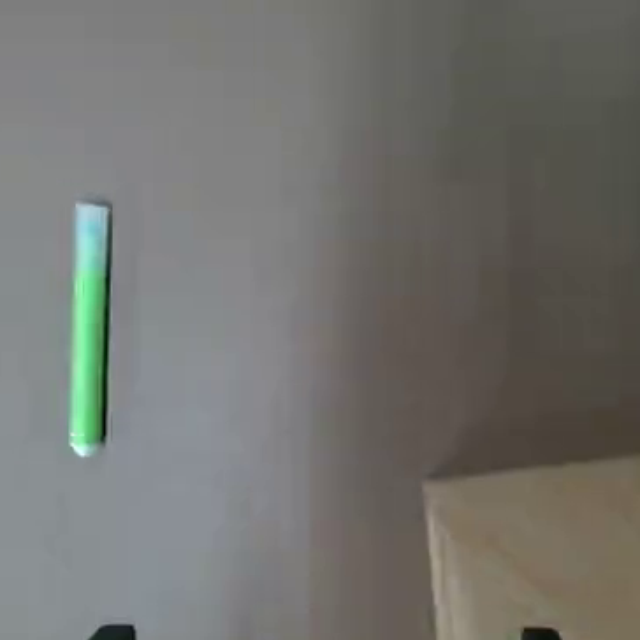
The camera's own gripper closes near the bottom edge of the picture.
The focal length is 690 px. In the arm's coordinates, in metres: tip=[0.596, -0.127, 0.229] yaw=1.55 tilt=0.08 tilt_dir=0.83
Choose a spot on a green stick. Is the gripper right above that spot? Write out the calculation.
Green stick: at (94, 218)
Spot straight below the gripper: (335, 434)
Gap right in the image ≈ -0.123 m
Gap up in the image ≈ 0.117 m
Image right, in the arm's axes = (cos(yaw), sin(yaw)) = (cos(1.55), sin(1.55)) = (0.021, 1.000)
Image up, in the arm's axes = (-sin(yaw), cos(yaw)) = (-1.000, 0.021)
Move = gap right × image right + gap up × image up = -0.123 × (0.021, 1.000) + 0.117 × (-1.000, 0.021) = (-0.120, -0.121) m
Target = tip + move = (0.596, -0.127) + (-0.120, -0.121) = (0.476, -0.248) m
Length of the move = √((-0.120)² + (-0.121)²) = 0.170 m
Lined up (within 0.02 m)? 0.170 ≥ 0.02, so no
